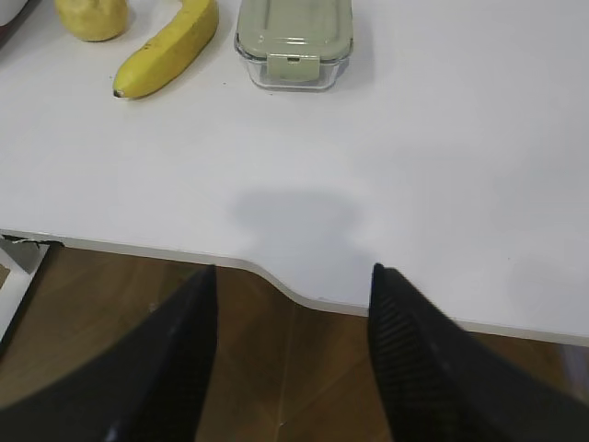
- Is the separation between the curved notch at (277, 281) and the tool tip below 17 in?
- yes
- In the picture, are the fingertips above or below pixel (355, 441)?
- above
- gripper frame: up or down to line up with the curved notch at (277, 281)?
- down
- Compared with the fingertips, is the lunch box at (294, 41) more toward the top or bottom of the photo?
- top
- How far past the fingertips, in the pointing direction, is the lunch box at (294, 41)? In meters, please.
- approx. 0.314 m
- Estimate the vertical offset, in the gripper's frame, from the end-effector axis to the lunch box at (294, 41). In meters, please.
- 0.039 m up
